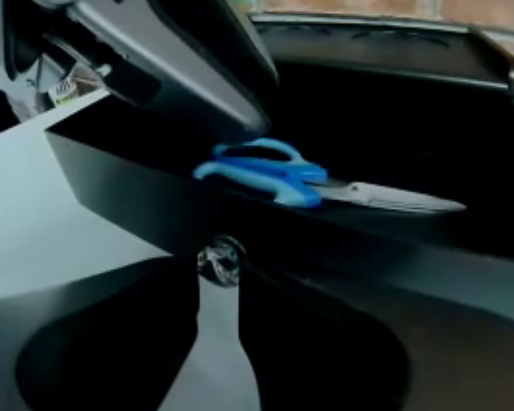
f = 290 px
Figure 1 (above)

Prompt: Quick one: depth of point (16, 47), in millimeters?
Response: 80

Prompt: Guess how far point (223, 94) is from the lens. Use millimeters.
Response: 114

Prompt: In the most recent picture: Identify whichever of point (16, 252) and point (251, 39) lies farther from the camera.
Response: point (16, 252)

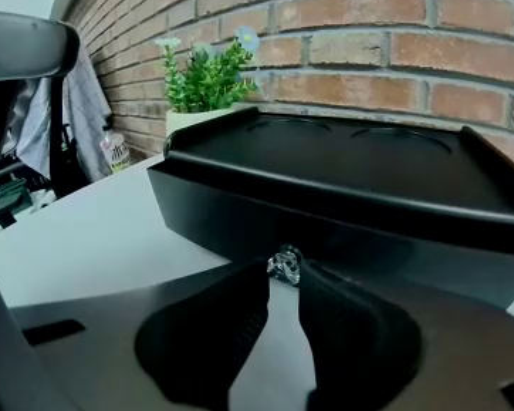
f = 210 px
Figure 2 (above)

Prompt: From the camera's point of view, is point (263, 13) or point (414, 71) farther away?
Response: point (263, 13)

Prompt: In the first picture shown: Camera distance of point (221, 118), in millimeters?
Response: 120

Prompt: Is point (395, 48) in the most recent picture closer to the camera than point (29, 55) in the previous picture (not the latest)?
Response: no

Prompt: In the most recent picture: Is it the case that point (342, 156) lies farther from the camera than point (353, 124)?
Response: no

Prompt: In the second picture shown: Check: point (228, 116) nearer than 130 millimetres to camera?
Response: no

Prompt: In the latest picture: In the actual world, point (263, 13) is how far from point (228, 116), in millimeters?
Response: 240

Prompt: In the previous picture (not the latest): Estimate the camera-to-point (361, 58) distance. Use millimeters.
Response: 169

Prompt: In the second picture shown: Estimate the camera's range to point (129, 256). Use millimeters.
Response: 183

